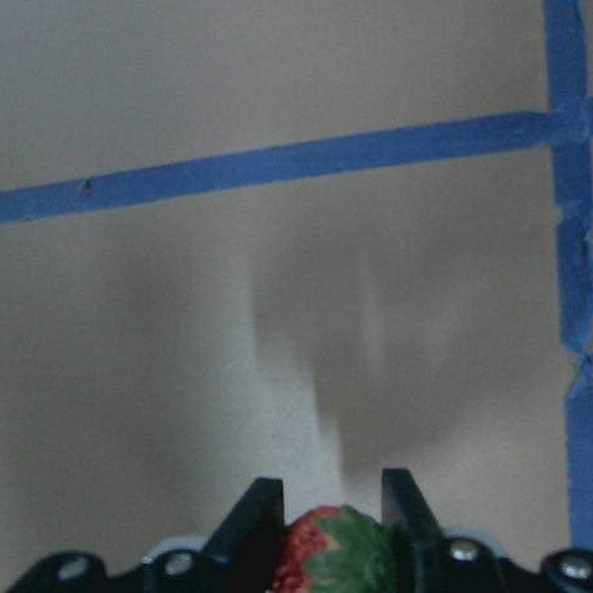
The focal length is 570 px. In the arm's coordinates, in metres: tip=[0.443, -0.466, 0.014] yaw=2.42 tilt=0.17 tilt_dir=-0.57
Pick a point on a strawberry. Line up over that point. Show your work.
Strawberry: at (332, 552)
Going straight down, the gripper lands at: (326, 505)
Offset right in the image ≈ 0.005 m
Offset up in the image ≈ 0.007 m (measured parallel to the ground, though from here the point appears below the landing spot)
Image right, in the arm's axes = (cos(yaw), sin(yaw)) = (cos(2.42), sin(2.42)) = (-0.751, 0.661)
Image up, in the arm's axes = (-sin(yaw), cos(yaw)) = (-0.661, -0.751)
Move = offset right · image right + offset up · image up = 0.005 · (-0.751, 0.661) + 0.007 · (-0.661, -0.751) = (-0.008, -0.002) m
Goal = tip + move = (0.443, -0.466) + (-0.008, -0.002) = (0.435, -0.468) m
Length of the move = √((-0.008)² + (-0.002)²) = 0.008 m
Already lined up (within 0.02 m)? 0.008 < 0.02, so yes
